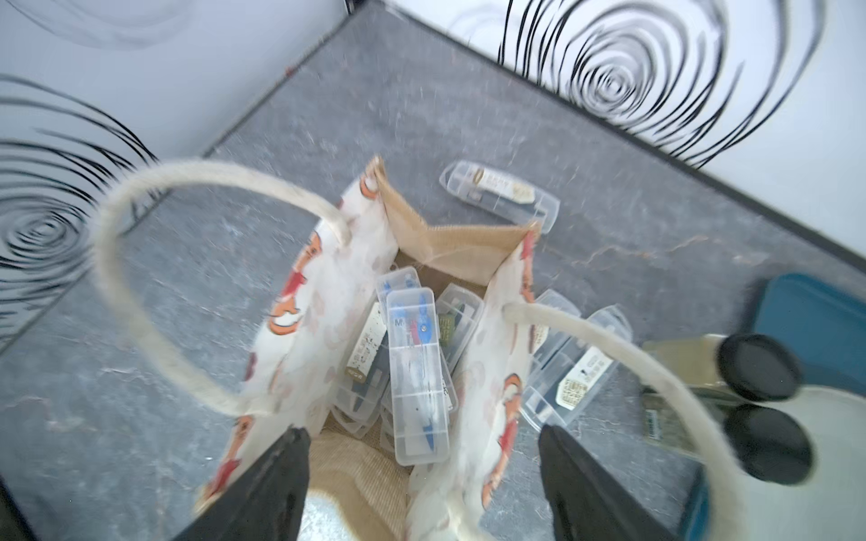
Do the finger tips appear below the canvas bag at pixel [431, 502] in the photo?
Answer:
no
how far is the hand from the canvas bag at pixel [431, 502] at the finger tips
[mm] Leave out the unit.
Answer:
138
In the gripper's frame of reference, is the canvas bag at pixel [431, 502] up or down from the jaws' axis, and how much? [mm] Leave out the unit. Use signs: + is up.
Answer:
-128
